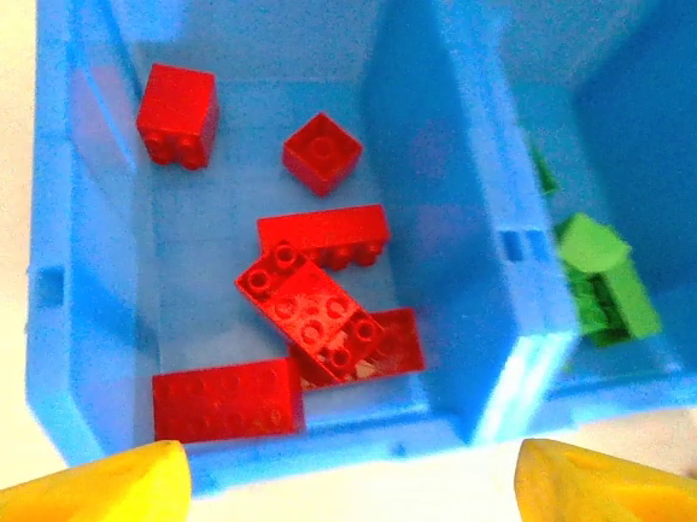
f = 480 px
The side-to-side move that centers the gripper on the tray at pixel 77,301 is 7.9 centimetres to the left.
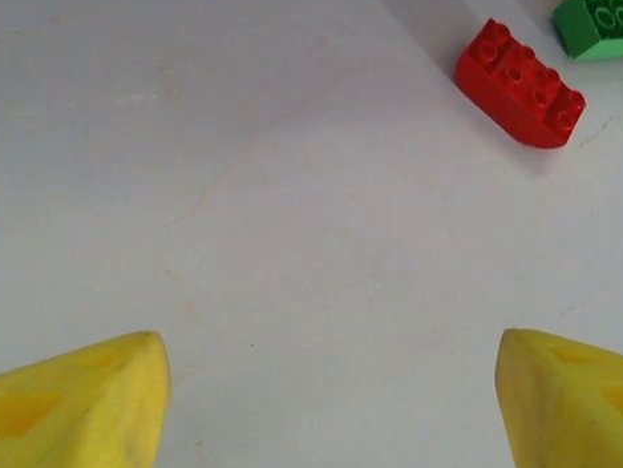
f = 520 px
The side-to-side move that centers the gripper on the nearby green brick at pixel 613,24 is 15.2 centimetres to the right.
